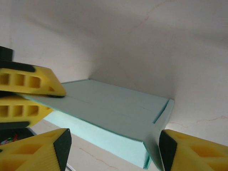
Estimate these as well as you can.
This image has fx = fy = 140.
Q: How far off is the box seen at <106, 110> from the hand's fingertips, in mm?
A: It's 34 mm.
